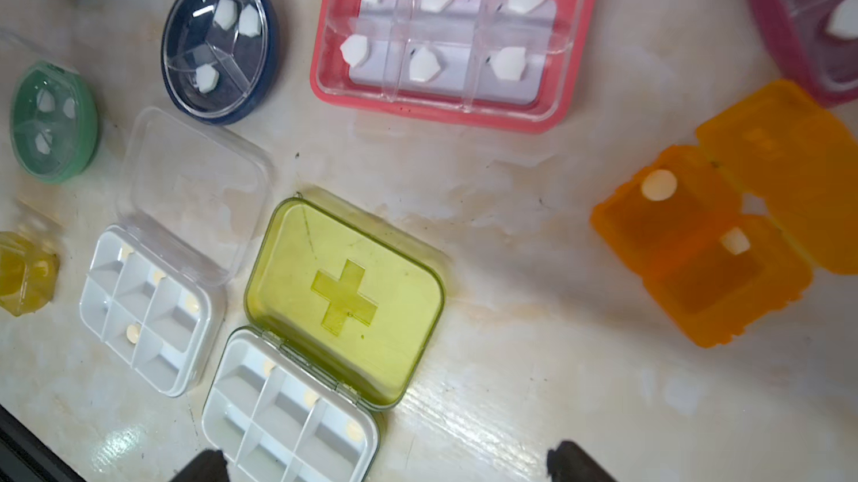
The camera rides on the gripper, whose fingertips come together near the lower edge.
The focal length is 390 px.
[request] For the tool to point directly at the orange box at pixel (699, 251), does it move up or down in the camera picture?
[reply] up
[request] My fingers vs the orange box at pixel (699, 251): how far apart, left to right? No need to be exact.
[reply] 4 inches to the right
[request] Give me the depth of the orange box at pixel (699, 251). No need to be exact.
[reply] 5 inches
